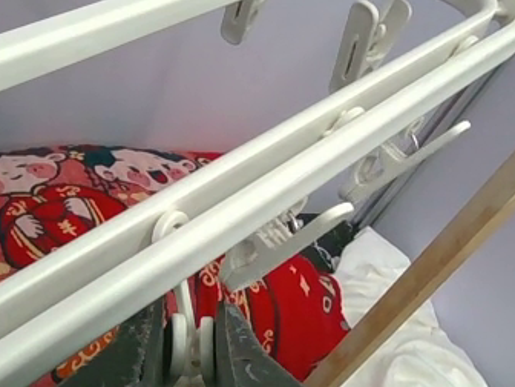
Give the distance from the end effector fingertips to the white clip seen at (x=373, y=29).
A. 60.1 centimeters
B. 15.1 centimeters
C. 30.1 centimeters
B.
